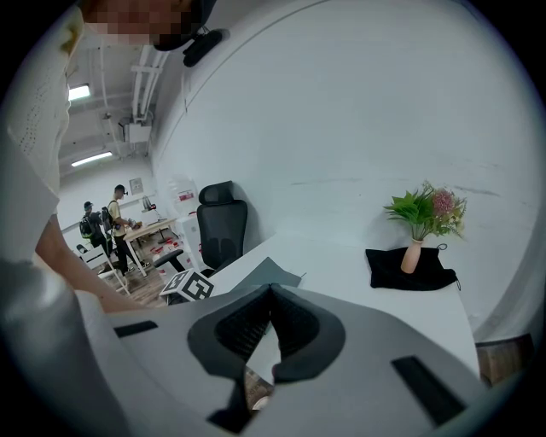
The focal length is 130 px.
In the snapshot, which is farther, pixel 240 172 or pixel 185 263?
pixel 185 263

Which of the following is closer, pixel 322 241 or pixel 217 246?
pixel 322 241

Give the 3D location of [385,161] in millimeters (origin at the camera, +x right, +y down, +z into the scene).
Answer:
(413, -219, 360)

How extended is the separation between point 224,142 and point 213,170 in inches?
10.81

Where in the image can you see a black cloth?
[392,271]

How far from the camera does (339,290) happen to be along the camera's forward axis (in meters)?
0.34

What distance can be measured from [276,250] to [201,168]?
1091mm

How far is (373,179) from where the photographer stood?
41.0 cm

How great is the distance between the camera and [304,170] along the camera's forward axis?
56.8 centimetres

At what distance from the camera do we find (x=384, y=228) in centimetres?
43.2

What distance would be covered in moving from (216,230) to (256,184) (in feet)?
1.55

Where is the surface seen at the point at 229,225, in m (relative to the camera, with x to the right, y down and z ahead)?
(-0.302, 0.033, 0.880)

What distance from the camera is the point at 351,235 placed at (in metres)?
0.53

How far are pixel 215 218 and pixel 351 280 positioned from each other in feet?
3.02

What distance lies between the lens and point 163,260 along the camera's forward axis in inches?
27.11

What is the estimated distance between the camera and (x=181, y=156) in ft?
4.50

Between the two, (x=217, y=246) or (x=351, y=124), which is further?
(x=217, y=246)

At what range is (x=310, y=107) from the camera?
0.44m
